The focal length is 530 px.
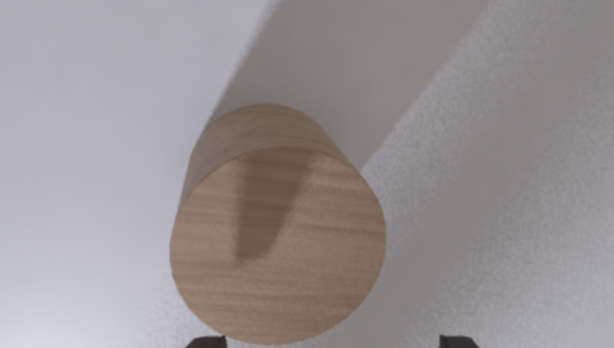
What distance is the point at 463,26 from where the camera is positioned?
0.211m

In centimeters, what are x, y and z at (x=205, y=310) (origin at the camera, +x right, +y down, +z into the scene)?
(-2.7, 3.8, 15.4)

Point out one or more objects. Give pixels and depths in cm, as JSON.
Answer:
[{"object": "cylinder", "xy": [274, 228], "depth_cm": 15.0}]

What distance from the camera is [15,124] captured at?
0.656 ft

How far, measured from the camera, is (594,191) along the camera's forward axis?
0.798ft

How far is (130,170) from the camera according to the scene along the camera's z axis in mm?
210

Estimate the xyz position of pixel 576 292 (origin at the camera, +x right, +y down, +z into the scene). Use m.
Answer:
(0.136, 0.060, 0.259)

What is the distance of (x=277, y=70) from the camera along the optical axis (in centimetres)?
20.7

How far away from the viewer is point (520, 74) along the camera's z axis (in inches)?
8.70

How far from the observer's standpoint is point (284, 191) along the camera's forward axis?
0.484 ft

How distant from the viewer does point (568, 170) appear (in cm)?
23.8
